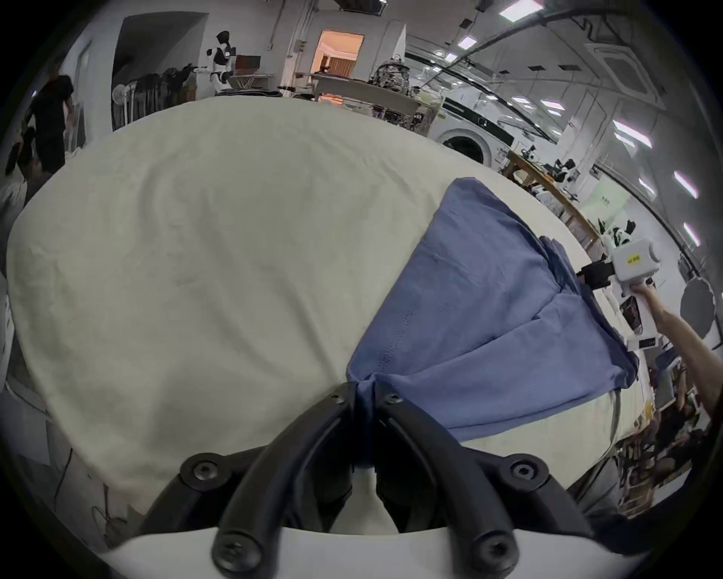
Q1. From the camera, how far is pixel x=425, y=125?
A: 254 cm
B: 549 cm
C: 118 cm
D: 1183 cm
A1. C

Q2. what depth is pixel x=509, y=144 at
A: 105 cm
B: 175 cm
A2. A

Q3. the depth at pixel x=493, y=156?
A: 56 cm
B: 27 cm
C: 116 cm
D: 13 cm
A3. C

